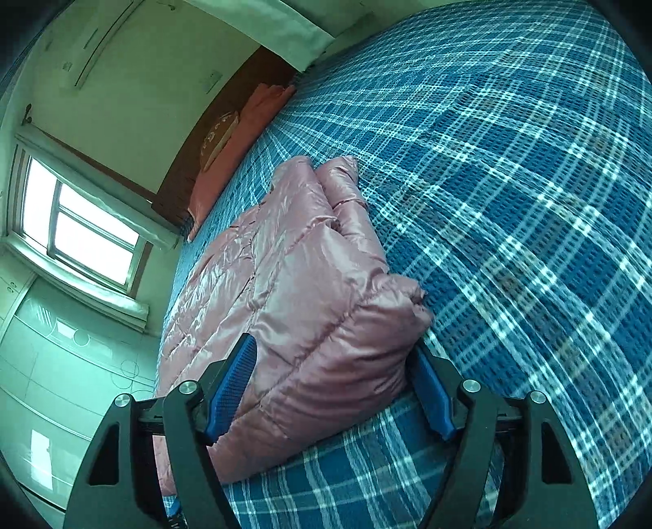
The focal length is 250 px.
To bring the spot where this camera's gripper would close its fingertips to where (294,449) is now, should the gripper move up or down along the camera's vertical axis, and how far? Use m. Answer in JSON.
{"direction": "down", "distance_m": 0.062}

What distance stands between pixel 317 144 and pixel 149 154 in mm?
1721

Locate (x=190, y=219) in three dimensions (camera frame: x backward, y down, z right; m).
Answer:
(-1.530, -0.377, -0.986)

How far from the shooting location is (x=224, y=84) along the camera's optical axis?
117.5 centimetres

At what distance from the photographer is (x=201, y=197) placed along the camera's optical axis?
1.19 m

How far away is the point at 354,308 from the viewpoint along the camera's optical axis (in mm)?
95

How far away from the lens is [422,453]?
8.1 centimetres

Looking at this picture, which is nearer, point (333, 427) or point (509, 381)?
point (509, 381)

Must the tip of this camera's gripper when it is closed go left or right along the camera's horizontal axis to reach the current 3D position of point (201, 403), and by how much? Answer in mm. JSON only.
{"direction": "left", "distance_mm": 44}

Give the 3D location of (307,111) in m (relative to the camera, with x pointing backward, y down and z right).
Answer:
(-0.505, -0.387, -0.054)

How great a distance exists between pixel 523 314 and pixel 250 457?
0.518 feet

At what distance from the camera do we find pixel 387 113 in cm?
21.2

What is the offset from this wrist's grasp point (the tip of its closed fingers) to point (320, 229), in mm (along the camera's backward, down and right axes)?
(-1, -60, -6)

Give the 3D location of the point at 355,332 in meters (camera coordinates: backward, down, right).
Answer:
(-0.094, 0.023, 0.010)

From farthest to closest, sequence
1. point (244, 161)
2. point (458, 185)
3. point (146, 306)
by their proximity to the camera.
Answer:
point (146, 306), point (244, 161), point (458, 185)

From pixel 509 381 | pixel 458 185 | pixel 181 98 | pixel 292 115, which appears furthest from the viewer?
pixel 181 98

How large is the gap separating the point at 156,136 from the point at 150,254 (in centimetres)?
97.4

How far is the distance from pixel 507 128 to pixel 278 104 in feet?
3.94

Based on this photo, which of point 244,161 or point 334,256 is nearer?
point 334,256

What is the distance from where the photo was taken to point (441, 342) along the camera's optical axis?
0.329 feet

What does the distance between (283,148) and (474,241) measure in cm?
45.6

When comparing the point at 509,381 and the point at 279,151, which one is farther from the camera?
the point at 279,151

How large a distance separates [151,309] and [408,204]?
2594 millimetres

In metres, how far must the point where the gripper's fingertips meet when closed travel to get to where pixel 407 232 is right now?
0.07

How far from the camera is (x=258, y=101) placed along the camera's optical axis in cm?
103.8

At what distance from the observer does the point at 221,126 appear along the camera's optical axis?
1.05 meters

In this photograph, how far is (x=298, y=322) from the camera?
0.367 feet
